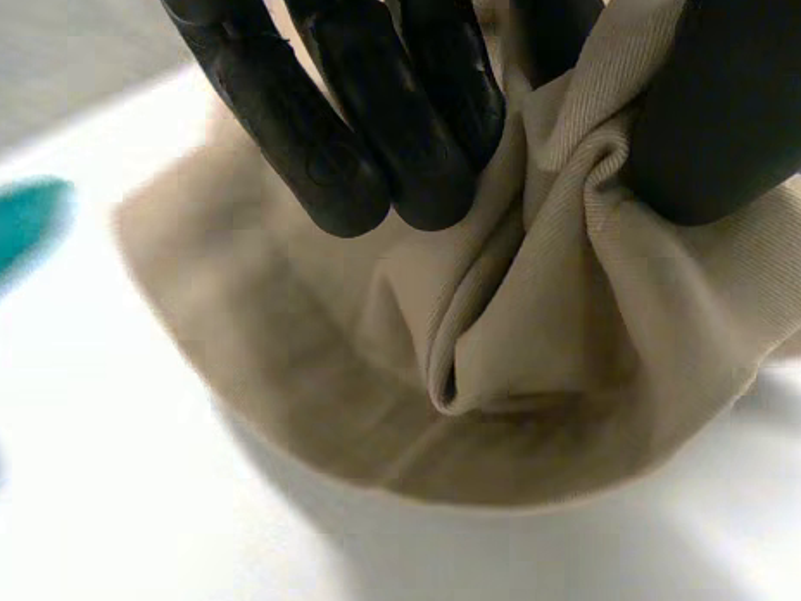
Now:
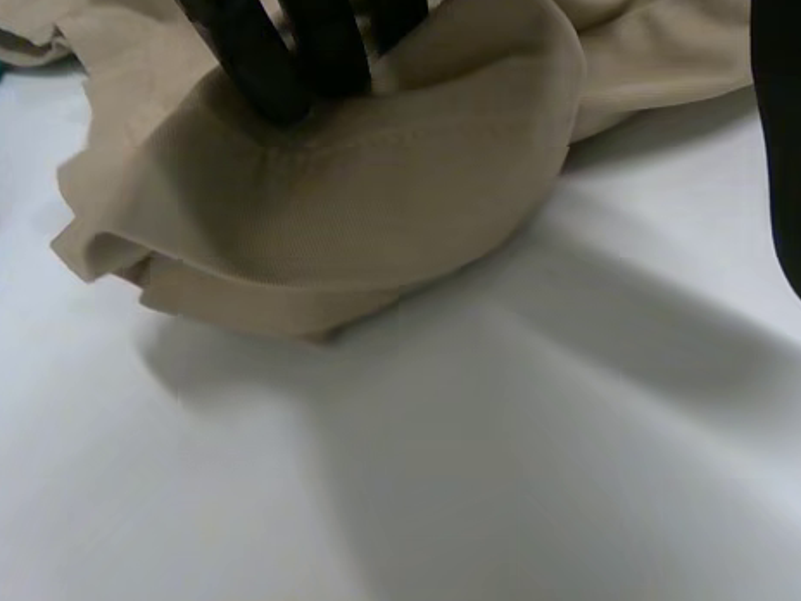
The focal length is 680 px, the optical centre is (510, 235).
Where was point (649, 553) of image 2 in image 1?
out of view
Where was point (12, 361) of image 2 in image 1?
out of view
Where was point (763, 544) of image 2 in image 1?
out of view
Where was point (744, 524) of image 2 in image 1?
out of view
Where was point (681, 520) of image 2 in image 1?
out of view
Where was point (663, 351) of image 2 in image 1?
out of view
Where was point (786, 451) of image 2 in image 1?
out of view
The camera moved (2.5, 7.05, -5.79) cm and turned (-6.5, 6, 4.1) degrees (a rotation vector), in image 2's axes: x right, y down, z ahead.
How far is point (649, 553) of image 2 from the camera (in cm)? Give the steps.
Match in image 1: out of view, so can't triangulate
Depth by eye ≈ 11.6 cm
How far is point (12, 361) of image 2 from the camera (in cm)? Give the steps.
Match in image 1: out of view, so can't triangulate
Depth by eye ≈ 19.1 cm
